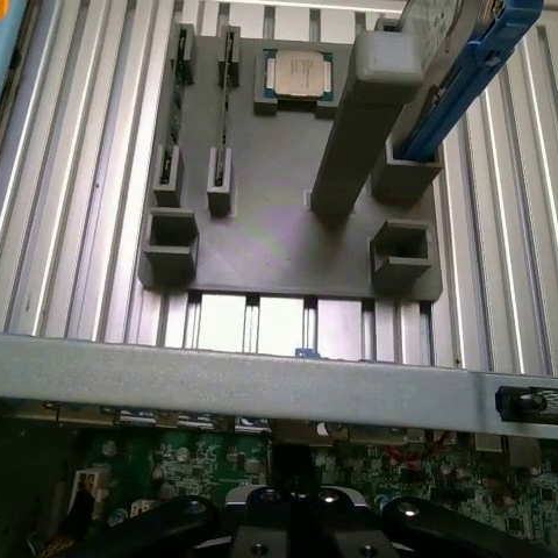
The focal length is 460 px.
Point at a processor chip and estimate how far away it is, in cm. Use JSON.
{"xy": [301, 76], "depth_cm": 35.4}
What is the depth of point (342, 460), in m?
0.261
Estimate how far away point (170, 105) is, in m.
0.331
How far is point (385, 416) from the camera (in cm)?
12.2
